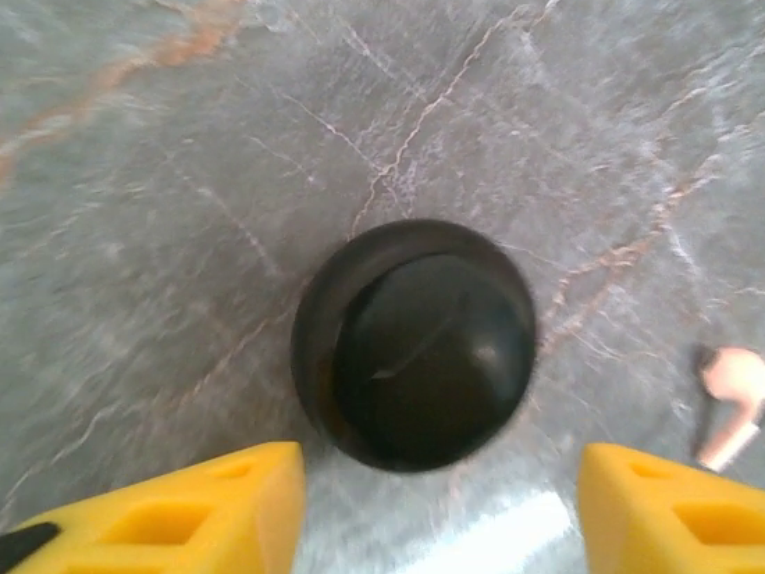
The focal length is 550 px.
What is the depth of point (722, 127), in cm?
15.3
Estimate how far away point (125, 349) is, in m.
0.100
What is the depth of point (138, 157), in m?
0.101
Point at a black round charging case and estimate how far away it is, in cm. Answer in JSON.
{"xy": [415, 343], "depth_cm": 9.6}
